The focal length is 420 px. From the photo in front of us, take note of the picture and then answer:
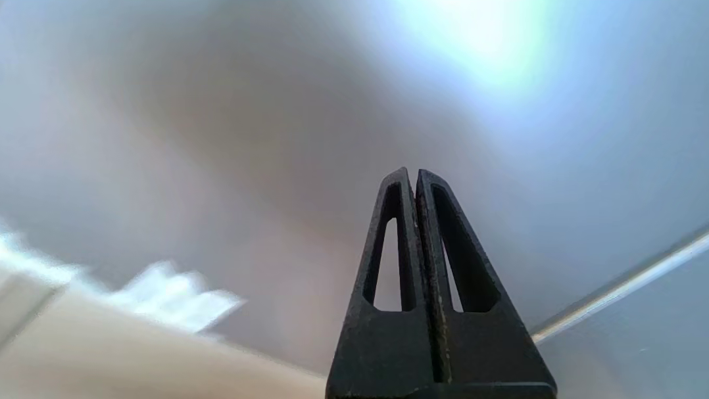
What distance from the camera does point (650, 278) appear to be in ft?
0.994

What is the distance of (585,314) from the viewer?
324 mm

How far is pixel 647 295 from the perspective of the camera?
31.6 cm

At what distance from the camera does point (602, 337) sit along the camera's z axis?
34.3 cm

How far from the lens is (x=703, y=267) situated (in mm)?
303

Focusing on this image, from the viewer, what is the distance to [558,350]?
34.6 centimetres

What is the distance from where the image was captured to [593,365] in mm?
365
